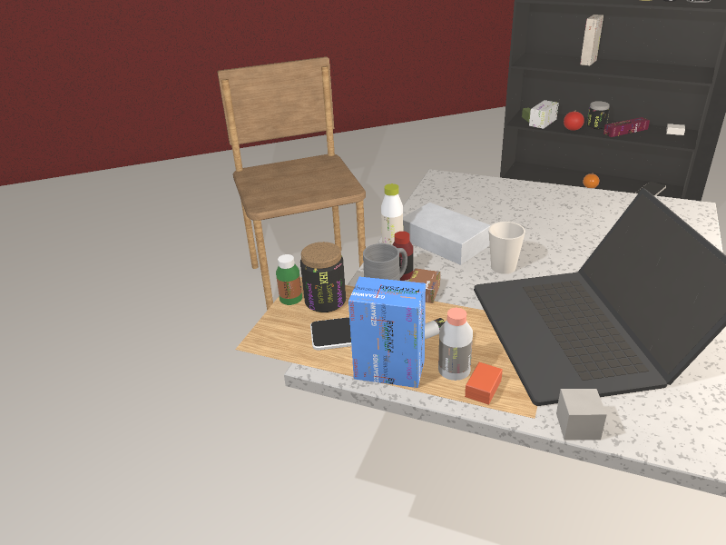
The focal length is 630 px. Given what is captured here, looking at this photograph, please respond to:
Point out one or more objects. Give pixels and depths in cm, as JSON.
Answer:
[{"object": "block", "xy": [581, 414], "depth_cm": 88.3}, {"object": "bottle", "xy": [391, 213], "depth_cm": 130.9}, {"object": "box", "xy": [387, 331], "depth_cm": 96.3}]

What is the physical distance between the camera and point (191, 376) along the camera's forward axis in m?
2.194

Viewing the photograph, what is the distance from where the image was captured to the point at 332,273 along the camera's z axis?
1145mm

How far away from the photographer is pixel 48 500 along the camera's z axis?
1.785m

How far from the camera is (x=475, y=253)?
52.66 inches

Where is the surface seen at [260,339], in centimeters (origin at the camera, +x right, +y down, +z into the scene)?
(-18.3, 12.0, 113.5)

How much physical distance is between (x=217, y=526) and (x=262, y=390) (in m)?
0.518

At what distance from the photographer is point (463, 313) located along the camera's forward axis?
981mm

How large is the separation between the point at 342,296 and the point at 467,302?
0.238 metres

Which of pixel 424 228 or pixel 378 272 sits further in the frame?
pixel 424 228

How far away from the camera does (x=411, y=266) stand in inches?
49.76

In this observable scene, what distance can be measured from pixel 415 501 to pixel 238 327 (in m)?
1.013

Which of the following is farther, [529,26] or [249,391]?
[529,26]

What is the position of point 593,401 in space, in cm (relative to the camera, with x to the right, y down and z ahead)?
(32.9, 18.4, 90.4)

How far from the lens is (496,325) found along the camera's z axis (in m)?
1.119

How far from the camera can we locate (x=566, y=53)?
2.616 meters

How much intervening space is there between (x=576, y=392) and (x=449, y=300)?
0.347 m

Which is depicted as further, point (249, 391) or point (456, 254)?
point (249, 391)
